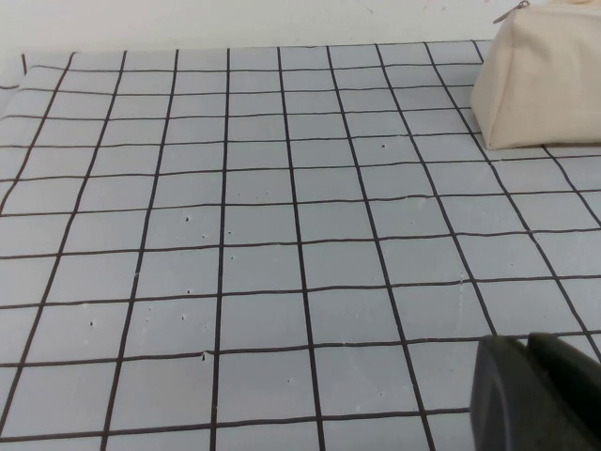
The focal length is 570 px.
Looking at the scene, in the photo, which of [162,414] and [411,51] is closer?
[162,414]

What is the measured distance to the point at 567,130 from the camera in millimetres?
508

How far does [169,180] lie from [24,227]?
0.118m

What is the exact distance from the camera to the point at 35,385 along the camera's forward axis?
0.341 meters

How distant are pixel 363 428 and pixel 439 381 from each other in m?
0.057

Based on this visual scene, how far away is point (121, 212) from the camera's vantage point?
1.499ft

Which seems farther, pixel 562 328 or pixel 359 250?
pixel 359 250

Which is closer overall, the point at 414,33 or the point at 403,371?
the point at 403,371

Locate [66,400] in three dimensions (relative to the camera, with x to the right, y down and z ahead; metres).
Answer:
(-0.134, 0.098, 0.334)

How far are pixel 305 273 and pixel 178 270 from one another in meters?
0.092

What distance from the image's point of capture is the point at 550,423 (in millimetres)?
79

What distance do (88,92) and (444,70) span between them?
389mm

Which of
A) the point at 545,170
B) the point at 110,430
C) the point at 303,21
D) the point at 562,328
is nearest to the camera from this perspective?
the point at 110,430

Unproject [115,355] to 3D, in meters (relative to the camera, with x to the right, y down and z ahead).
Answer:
(-0.113, 0.077, 0.356)

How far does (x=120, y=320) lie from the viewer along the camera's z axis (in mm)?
376

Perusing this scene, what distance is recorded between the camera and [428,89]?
60.5 centimetres

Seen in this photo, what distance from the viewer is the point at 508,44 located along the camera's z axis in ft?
1.544

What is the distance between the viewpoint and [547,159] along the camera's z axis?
0.512 meters

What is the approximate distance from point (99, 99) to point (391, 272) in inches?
14.64

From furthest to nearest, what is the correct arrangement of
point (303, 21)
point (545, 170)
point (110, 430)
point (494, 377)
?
1. point (303, 21)
2. point (545, 170)
3. point (110, 430)
4. point (494, 377)

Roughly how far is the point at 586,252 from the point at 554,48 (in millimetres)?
169

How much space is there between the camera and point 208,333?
368mm

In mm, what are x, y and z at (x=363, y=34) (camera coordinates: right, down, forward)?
(79, -234, 669)
